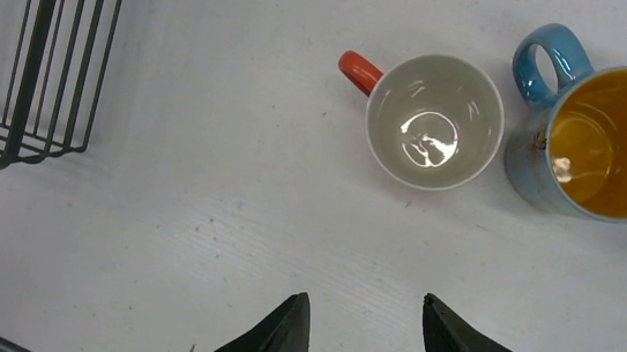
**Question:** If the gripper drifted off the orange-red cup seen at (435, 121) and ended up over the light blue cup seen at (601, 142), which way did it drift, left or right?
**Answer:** Right.

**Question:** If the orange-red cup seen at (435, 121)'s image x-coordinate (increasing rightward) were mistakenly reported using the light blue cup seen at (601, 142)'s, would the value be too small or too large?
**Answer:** Too large.

